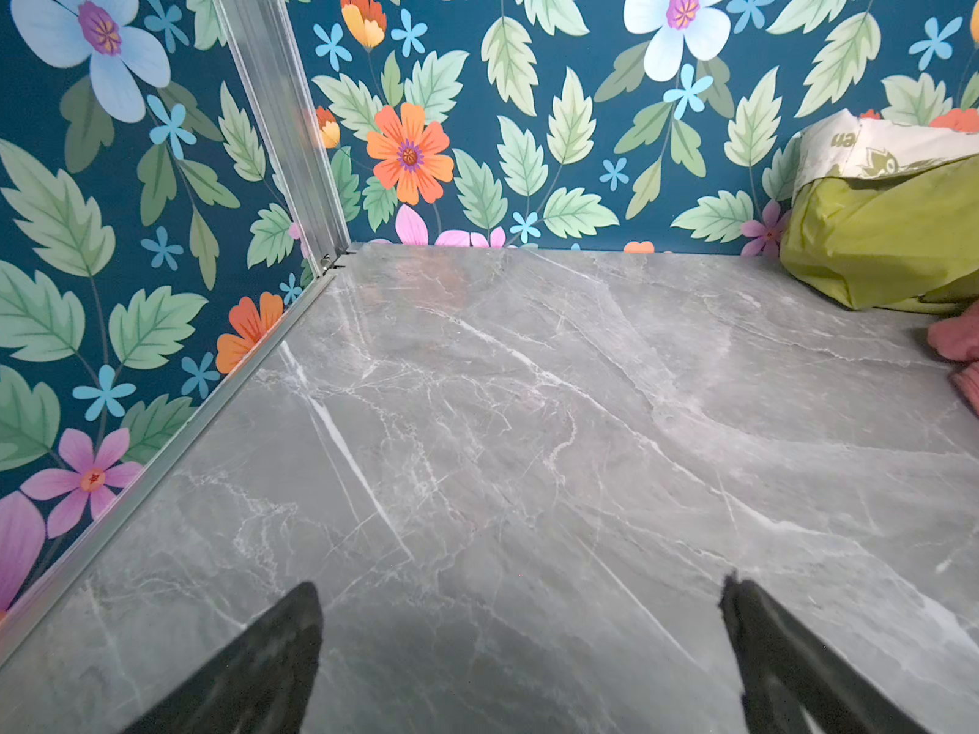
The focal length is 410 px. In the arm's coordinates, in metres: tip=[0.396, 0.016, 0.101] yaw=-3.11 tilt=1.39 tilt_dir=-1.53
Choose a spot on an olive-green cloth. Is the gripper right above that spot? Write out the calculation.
Olive-green cloth: at (909, 243)
Where the gripper would land: (531, 728)
Error right in the image ≈ 0.251 m
Error up in the image ≈ 0.214 m
Image right, in the arm's axes = (cos(yaw), sin(yaw)) = (cos(-3.11), sin(-3.11)) = (-1.000, -0.032)
Image up, in the arm's axes = (-sin(yaw), cos(yaw)) = (0.032, -1.000)
Move = error right × image right + error up × image up = 0.251 × (-1.000, -0.032) + 0.214 × (0.032, -1.000) = (-0.244, -0.222) m
Target = tip + move = (0.396, 0.016) + (-0.244, -0.222) = (0.152, -0.206) m
Distance to move = √((-0.244)² + (-0.222)²) = 0.330 m
Lined up (within 0.02 m)? 0.330 ≥ 0.02, so no
